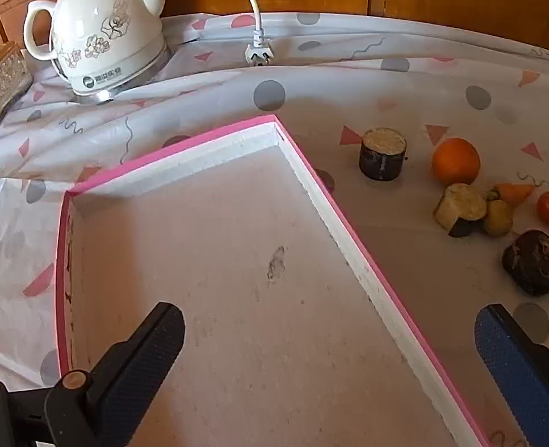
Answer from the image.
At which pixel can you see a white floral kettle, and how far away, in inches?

<105, 34>, 13.1in

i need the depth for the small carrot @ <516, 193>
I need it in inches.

8.8

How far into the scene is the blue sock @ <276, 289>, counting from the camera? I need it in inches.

Not in this picture

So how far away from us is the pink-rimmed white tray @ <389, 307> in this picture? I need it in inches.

6.8

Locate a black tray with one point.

Black tray not found

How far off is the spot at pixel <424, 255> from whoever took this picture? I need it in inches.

8.5

